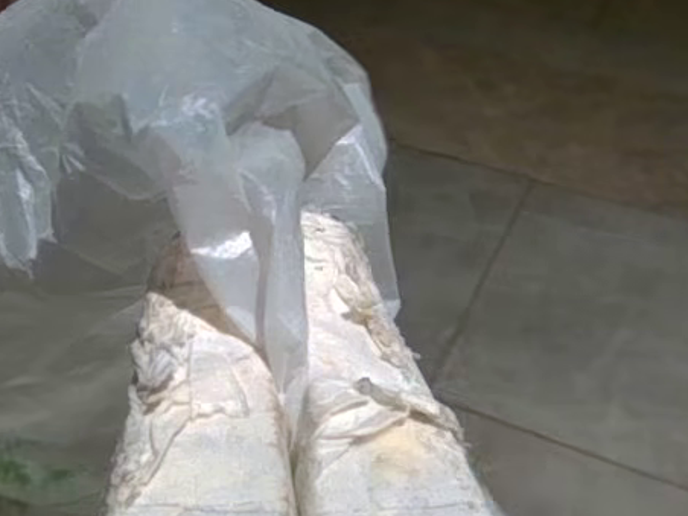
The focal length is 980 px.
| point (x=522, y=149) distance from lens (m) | 1.307 |
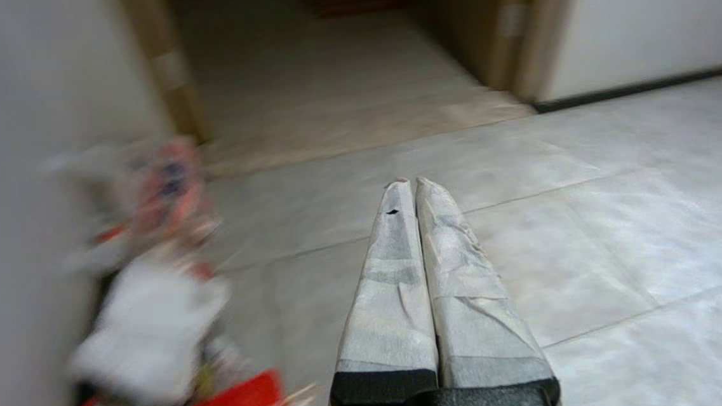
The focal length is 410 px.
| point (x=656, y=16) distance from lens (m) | 1.319 |
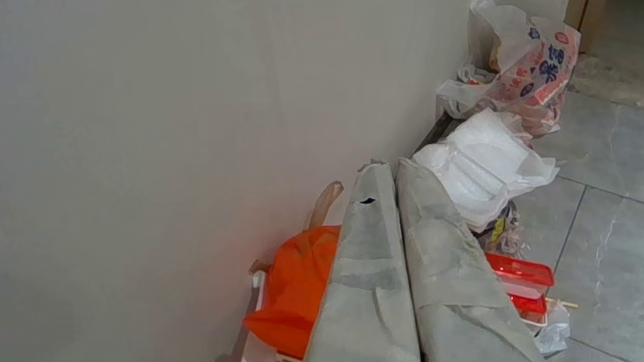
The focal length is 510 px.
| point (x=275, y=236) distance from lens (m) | 0.747 |
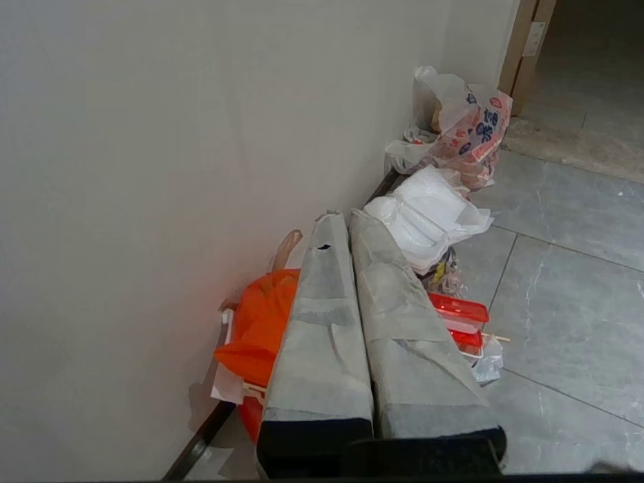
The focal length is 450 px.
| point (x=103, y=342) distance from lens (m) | 0.507 |
